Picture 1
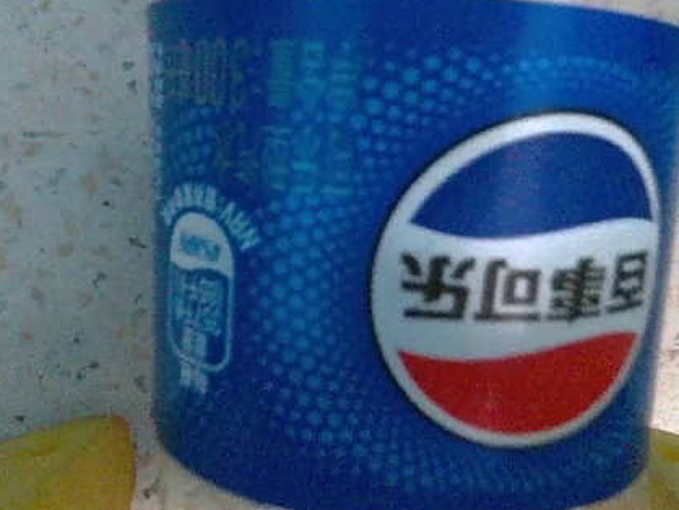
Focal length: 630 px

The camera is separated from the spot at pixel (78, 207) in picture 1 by 0.095 m.
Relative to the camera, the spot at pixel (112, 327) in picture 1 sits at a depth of 0.098 m.
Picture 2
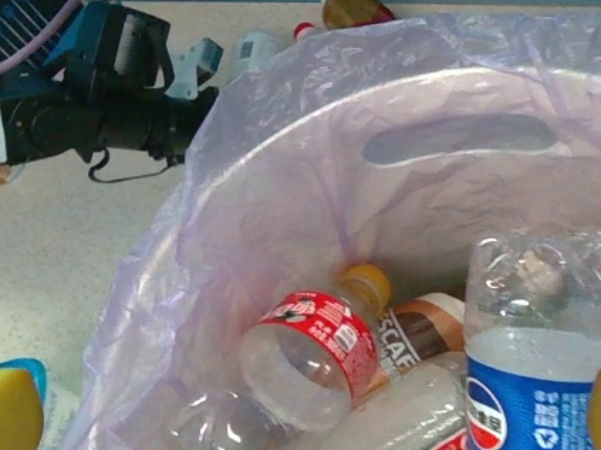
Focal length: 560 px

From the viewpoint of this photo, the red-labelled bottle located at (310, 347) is 0.255 m away.
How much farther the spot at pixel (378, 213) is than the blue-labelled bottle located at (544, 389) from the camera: 0.111 m.
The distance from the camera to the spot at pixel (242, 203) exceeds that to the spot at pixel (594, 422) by 0.165 m.
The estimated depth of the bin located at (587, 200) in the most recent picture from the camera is 0.262 m.
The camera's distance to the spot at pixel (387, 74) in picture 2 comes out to 0.229 m.
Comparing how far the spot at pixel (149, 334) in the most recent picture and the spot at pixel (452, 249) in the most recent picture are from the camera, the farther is the spot at pixel (452, 249) in the most recent picture.
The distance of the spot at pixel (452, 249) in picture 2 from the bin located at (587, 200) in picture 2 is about 0.086 m.
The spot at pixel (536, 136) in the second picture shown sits 0.246 m from the camera.
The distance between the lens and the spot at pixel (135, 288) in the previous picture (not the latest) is 0.098 m.
